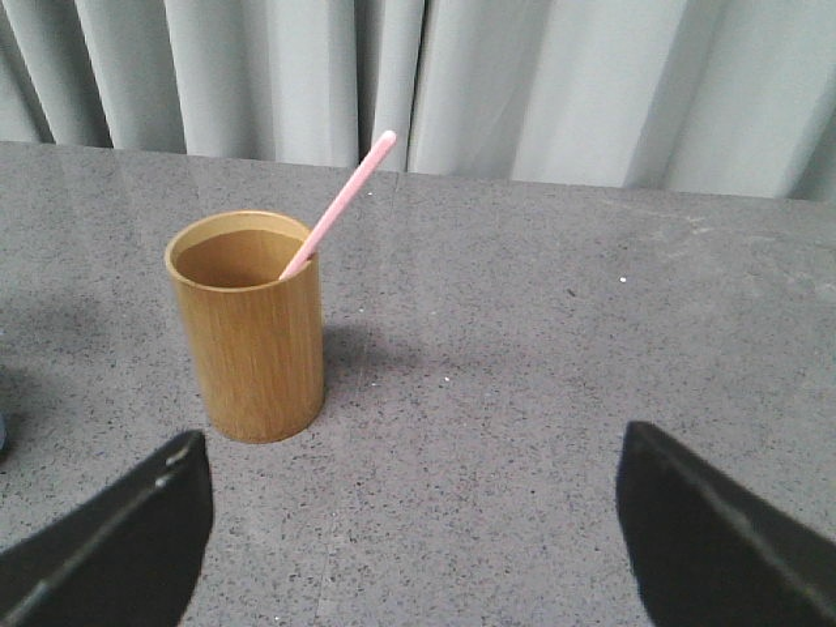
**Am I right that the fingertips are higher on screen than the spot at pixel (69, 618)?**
yes

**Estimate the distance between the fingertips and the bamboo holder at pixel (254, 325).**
25.0cm

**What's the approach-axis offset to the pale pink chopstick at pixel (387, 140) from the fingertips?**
20.9cm

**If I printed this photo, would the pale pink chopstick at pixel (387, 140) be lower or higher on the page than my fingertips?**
higher

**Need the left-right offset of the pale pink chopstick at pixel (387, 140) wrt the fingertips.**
1.7cm to the left

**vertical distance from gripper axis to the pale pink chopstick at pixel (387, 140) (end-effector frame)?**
3.4cm up

